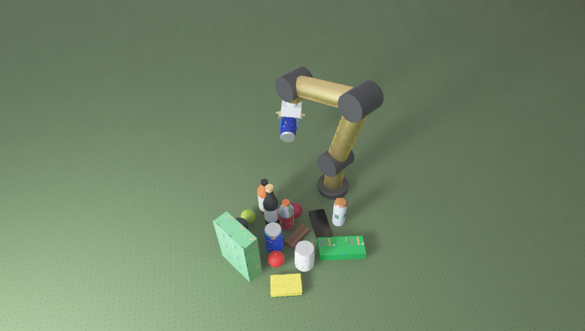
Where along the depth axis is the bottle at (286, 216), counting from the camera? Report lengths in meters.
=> 1.4 m.
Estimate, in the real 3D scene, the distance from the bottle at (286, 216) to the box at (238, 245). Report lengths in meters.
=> 0.3 m.
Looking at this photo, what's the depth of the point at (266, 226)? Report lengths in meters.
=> 1.4 m.
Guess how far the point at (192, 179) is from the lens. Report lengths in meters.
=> 1.7 m.
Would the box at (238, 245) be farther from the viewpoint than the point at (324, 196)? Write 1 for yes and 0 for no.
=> 0
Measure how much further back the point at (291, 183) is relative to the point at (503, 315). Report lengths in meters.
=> 0.4 m.
